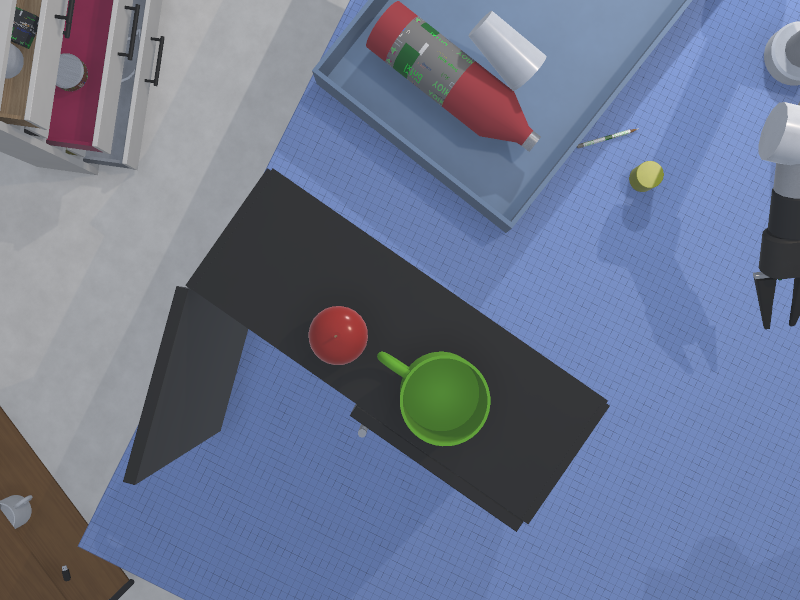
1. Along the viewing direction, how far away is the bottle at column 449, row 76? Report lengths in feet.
About 4.2 ft.
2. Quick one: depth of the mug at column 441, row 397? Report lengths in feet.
3.0 ft.
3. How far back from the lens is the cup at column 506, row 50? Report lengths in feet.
About 4.1 ft.
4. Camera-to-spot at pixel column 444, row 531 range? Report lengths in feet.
Estimated at 4.4 ft.
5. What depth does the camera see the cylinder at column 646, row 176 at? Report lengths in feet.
It's about 4.3 ft away.
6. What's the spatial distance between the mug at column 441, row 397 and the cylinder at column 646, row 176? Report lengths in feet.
Approximately 2.0 ft.
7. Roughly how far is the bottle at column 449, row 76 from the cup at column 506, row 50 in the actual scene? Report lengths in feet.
Best guess: 0.3 ft.
